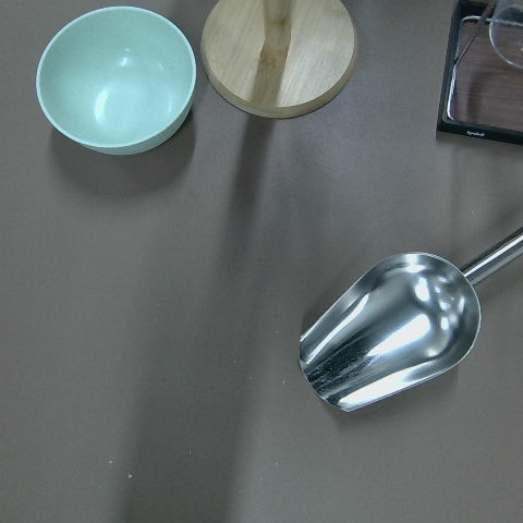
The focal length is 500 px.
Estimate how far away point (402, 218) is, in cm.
45.0
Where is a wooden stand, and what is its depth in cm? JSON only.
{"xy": [278, 57], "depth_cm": 47.5}
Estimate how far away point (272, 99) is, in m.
0.467
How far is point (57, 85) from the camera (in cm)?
44.0
